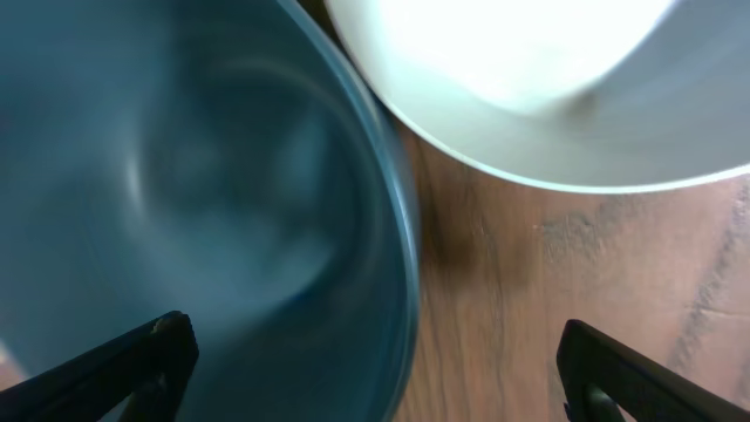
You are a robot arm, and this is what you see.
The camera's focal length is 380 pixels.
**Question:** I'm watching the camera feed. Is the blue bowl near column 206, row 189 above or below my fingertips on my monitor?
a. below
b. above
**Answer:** b

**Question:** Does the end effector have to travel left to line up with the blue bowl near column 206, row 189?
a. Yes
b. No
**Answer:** a

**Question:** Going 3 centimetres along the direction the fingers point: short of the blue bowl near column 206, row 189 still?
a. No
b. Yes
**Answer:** b

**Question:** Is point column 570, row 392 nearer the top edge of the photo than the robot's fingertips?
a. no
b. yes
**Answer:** a

